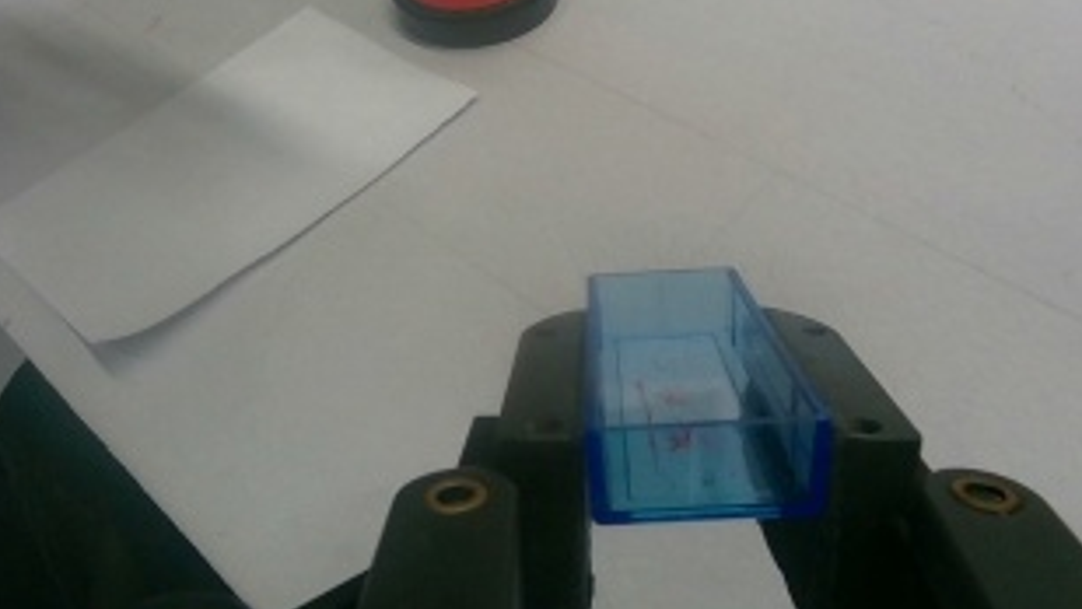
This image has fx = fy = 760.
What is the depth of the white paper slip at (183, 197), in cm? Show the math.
Actual size: about 14.9 cm
Endpoints: (40, 291), (398, 59)
Size in pixels = sqrt((398 - 40)^2 + (291 - 59)^2) = 427 px
Depth = focal length * actual size / size in pixels = 760 * 14.9 / 427 = 26.5 cm
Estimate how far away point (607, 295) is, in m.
0.134
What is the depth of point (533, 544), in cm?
7.7
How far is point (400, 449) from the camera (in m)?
0.202
